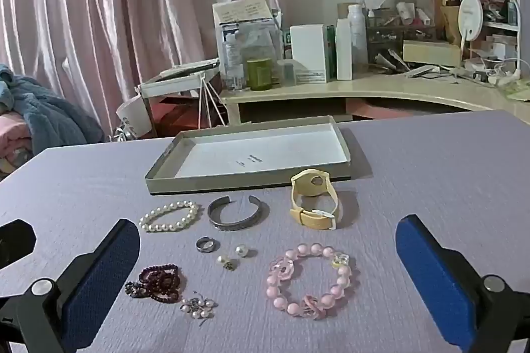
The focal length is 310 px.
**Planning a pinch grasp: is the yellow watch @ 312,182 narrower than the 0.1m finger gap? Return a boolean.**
True

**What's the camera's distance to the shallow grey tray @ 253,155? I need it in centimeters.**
The shallow grey tray @ 253,155 sits about 51.2cm away.

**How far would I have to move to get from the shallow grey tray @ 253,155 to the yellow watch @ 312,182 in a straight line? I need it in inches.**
About 6.4in, straight-line.

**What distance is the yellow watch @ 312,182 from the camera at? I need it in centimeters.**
Around 36.9cm.

